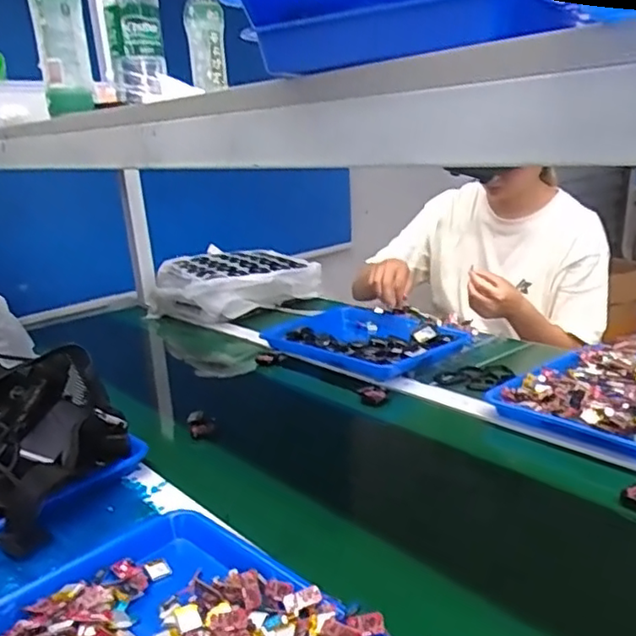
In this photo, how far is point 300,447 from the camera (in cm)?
186.5

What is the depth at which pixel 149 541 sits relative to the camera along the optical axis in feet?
1.912

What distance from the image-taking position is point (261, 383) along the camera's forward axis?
5.862 ft

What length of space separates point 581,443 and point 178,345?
95.0cm

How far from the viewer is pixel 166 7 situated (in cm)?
76.6

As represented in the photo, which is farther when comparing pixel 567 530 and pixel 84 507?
pixel 567 530

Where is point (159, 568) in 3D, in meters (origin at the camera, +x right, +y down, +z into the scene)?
(-0.146, 0.230, 0.553)

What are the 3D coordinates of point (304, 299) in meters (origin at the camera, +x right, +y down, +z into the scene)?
(-0.031, -0.039, 1.401)

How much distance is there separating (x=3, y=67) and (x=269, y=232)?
995 mm

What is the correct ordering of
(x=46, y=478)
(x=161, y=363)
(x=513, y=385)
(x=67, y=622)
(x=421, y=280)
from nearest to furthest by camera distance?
1. (x=67, y=622)
2. (x=46, y=478)
3. (x=513, y=385)
4. (x=421, y=280)
5. (x=161, y=363)

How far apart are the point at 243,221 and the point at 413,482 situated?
3.299ft

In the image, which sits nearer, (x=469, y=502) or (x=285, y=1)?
(x=285, y=1)

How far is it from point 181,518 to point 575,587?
35.76 inches

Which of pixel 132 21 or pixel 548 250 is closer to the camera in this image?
pixel 132 21

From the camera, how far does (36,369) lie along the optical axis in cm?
77.0

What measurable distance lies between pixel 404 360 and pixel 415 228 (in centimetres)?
47.4

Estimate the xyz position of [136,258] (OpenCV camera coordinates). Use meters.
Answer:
(-0.414, -0.134, 1.431)

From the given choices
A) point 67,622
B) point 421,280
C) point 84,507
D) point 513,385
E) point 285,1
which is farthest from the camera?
point 421,280

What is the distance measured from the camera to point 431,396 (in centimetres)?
89.7

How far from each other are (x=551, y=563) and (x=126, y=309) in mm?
1102

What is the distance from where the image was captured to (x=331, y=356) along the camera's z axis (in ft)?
3.311

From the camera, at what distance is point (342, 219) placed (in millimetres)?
2416

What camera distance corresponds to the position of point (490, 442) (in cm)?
85.6
